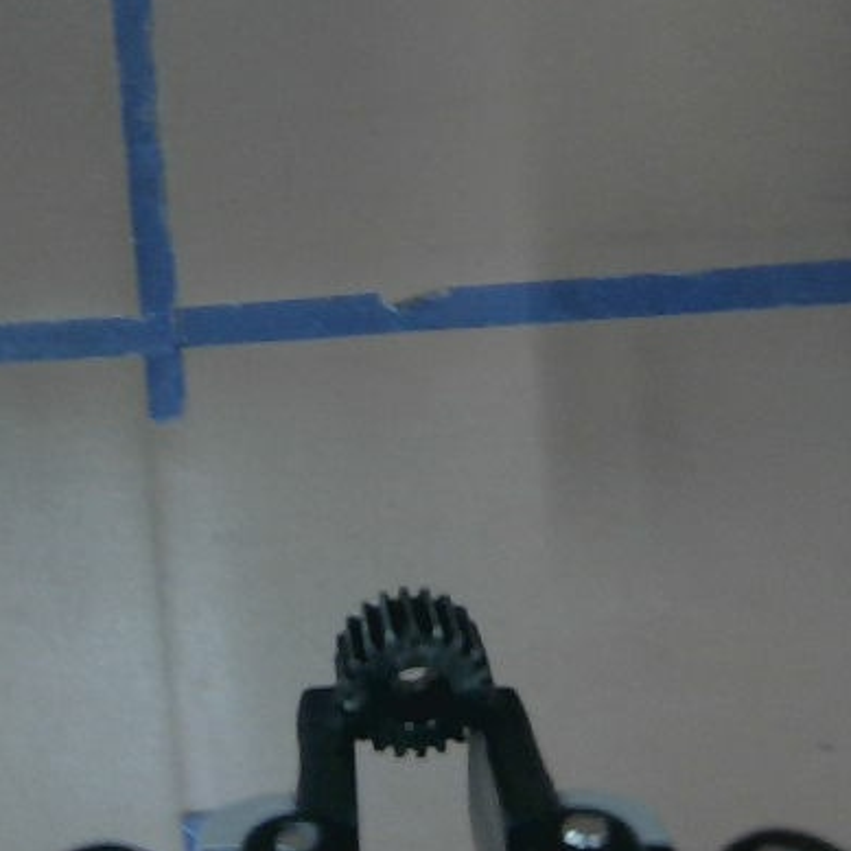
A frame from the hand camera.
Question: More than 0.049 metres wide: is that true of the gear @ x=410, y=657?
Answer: nope

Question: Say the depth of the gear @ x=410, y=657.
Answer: It's roughly 14.9 centimetres from the lens.

